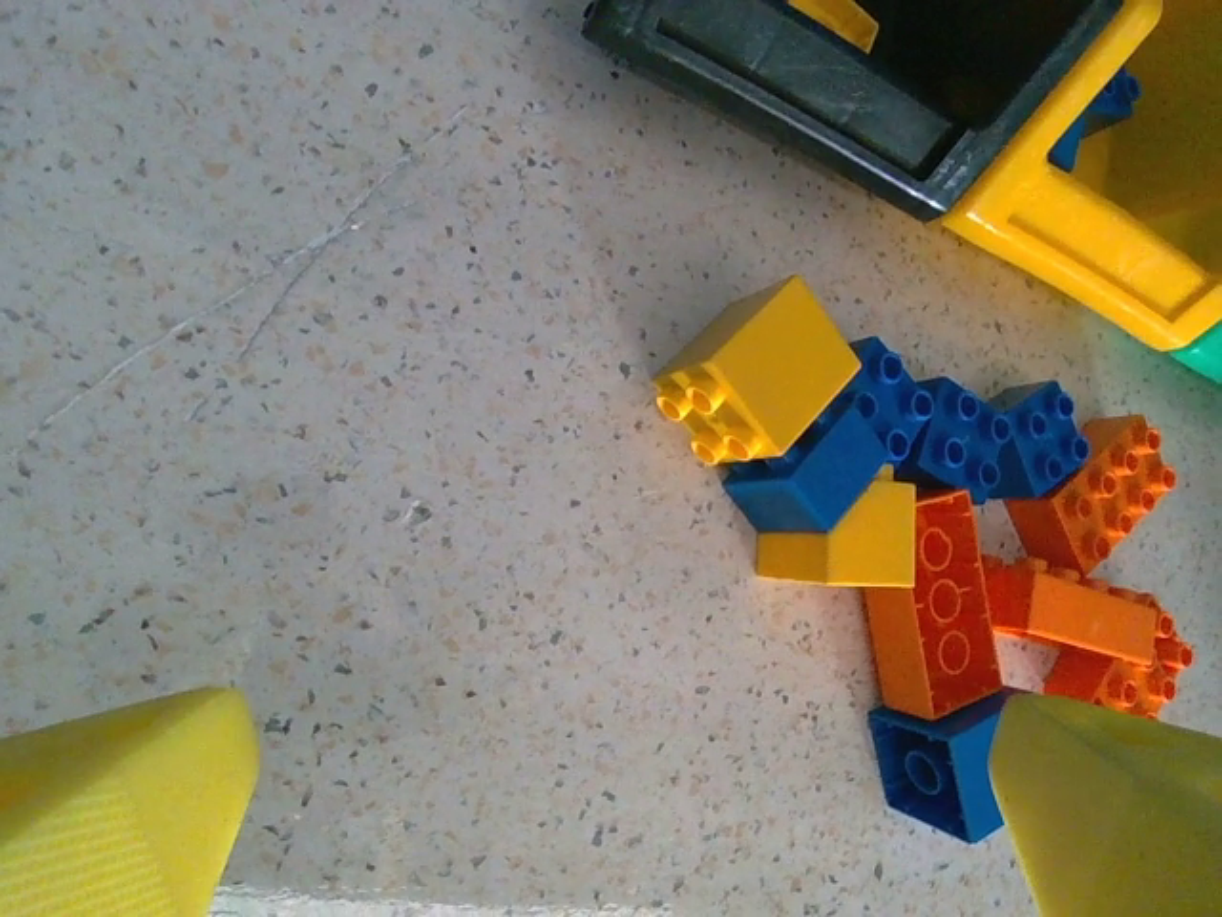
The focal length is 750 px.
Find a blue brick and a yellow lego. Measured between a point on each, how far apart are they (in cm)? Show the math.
Blue brick: at (799, 491), depth ~ 19.1 cm
Yellow lego: at (770, 362), depth ~ 19.0 cm
Gap across the image ~ 3.4 cm
Depth gap = 19.1 - 19.0 = 0.1 cm
Distance = sqrt(gap across the image**2 + depth gap**2) = sqrt(3.4**2 + 0.1**2) = 3.4 cm
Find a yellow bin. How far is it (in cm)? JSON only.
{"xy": [1121, 234], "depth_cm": 23.4}
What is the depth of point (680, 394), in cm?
20.0
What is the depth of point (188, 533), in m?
0.160
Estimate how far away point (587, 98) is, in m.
0.208
